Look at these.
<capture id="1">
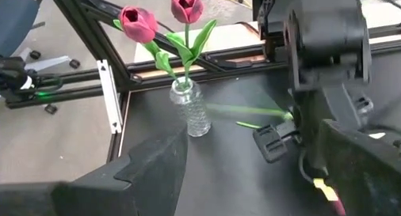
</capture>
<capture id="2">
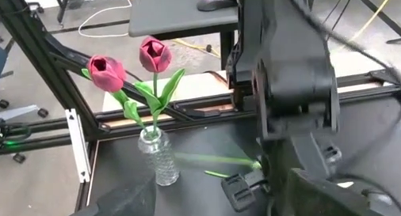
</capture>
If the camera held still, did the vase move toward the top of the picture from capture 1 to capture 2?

no

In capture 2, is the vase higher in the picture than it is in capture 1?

no

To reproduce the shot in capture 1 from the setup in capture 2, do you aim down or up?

down

